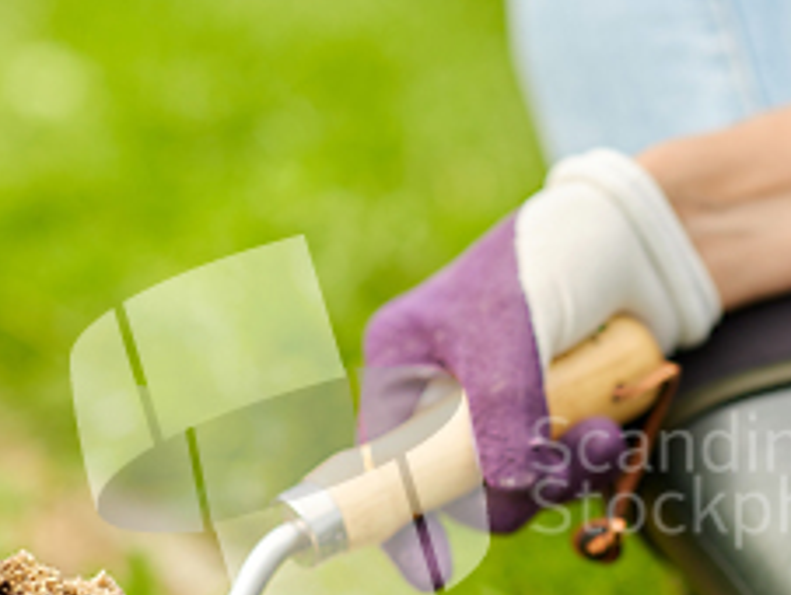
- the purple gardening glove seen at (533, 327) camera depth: 0.733 meters
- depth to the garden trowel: 0.700 meters
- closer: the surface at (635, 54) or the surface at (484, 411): the surface at (484, 411)
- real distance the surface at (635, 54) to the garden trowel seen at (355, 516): 0.318 meters
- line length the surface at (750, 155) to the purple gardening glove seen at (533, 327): 0.135 meters
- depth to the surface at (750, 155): 0.812 meters
